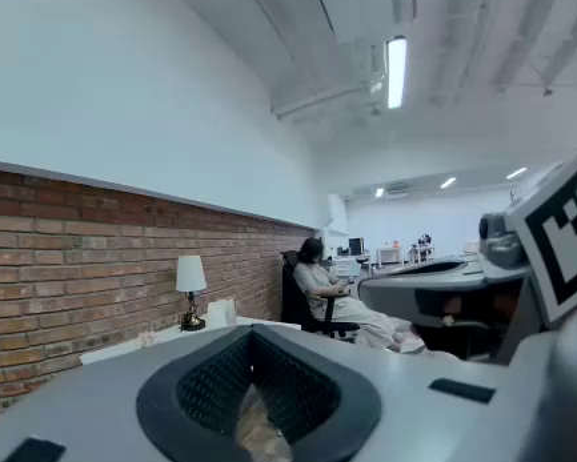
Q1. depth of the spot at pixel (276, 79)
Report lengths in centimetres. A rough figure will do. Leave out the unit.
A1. 212

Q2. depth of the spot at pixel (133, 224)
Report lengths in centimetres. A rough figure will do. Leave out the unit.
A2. 75

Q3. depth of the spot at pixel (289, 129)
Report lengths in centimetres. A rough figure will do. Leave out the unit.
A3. 270

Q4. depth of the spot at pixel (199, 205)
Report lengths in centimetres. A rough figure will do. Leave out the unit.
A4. 109

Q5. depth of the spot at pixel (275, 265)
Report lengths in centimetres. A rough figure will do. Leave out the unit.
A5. 209

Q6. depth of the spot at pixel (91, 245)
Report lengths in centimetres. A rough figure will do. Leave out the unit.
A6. 56

